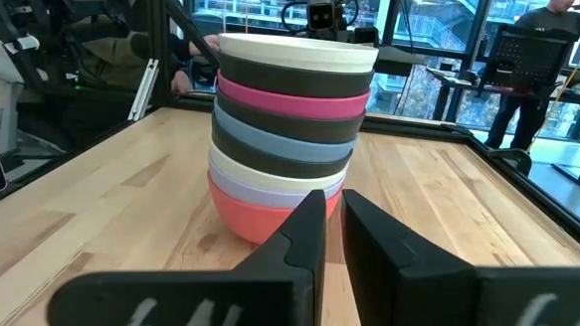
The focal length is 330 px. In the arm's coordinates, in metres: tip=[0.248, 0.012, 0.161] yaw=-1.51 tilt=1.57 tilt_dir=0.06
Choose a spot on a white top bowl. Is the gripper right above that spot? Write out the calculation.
White top bowl: at (300, 53)
Going straight down, the gripper lands: below the image
Error right in the image ~ -0.020 m
Error up in the image ~ 0.155 m
Image right, in the arm's axes = (cos(yaw), sin(yaw)) = (cos(-1.51), sin(-1.51)) = (0.061, -0.998)
Image up, in the arm's axes = (-sin(yaw), cos(yaw)) = (0.998, 0.061)
Move = error right * image right + error up * image up = -0.020 * (0.061, -0.998) + 0.155 * (0.998, 0.061) = (0.153, 0.029) m
New position = tip + move = (0.248, 0.012) + (0.153, 0.029) = (0.401, 0.041) m
Length of the move = sqrt(0.153**2 + 0.029**2) = 0.156 m
Lined up (within 0.02 m)? 0.156 >= 0.02, so no
